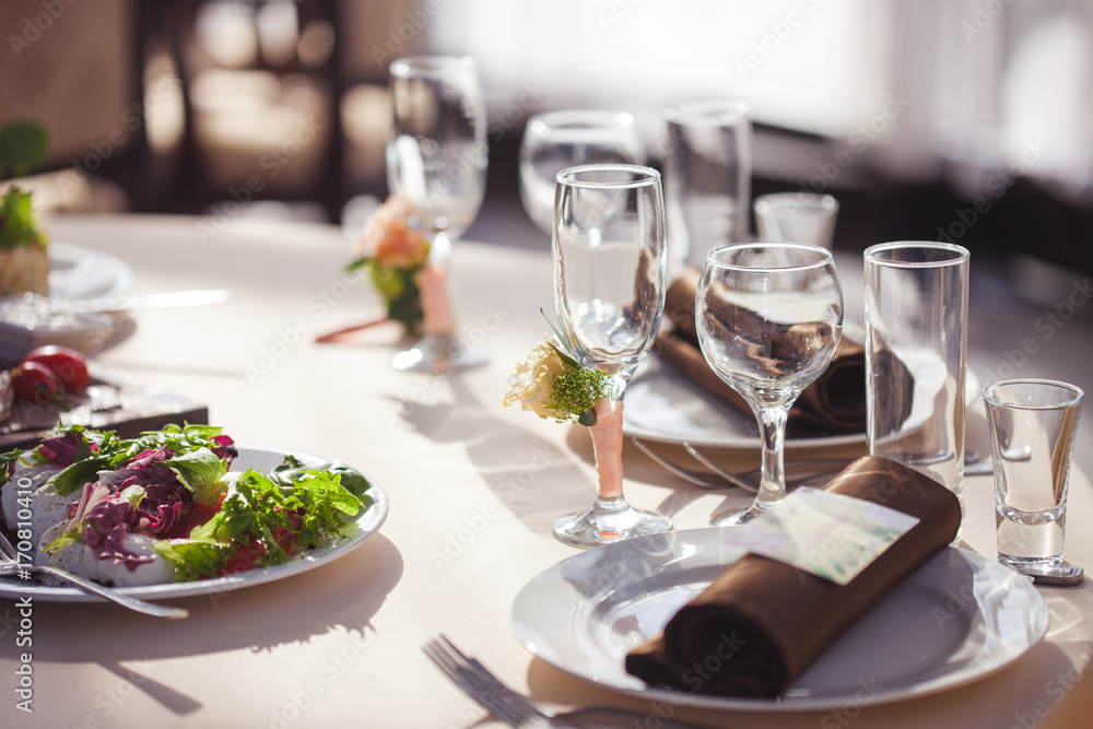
What does the white dinner plate at pixel x=870, y=655 measure lengthwise?
24.3 cm.
What's the actual width across the folded cloth napkin at pixel x=794, y=600?
6.3 cm.
What is the Euclidean distance between the white dinner plate at pixel x=870, y=655 and the folded cloth napkin at pixel x=794, y=600?
5.3 cm.
Could you estimate how far the folded cloth napkin at pixel x=794, y=600 is from the camera?
78.0 cm.
